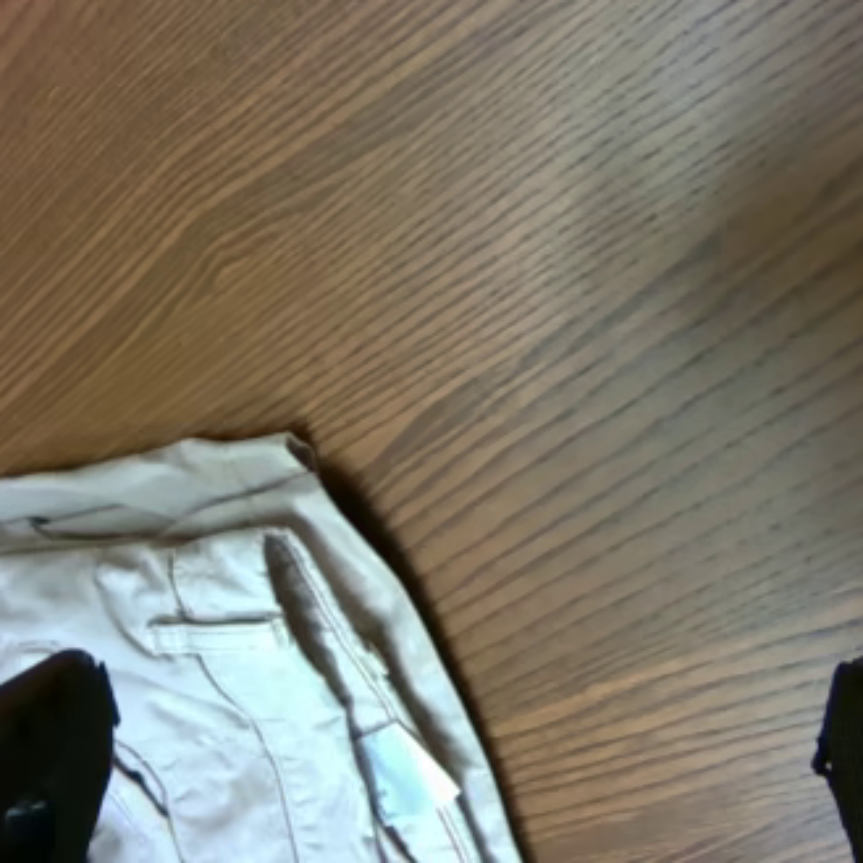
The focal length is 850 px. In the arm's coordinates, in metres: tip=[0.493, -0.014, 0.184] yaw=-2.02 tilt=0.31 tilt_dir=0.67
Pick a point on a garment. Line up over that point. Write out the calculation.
Garment: at (135, 641)
Going straight down, the gripper lands at: (639, 331)
Offset right in the image ~ -0.180 m
Offset up in the image ~ -0.128 m
Image right, in the arm's axes = (cos(yaw), sin(yaw)) = (cos(-2.02), sin(-2.02)) = (-0.434, -0.901)
Image up, in the arm's axes = (-sin(yaw), cos(yaw)) = (0.901, -0.434)
Move = offset right * image right + offset up * image up = -0.180 * (-0.434, -0.901) + (-0.128) * (0.901, -0.434) = (-0.037, 0.218) m
New position = tip + move = (0.493, -0.014) + (-0.037, 0.218) = (0.456, 0.204) m
Length of the move = sqrt((-0.037)**2 + 0.218**2) = 0.221 m
Lined up already (within 0.02 m)? 0.221 >= 0.02, so no
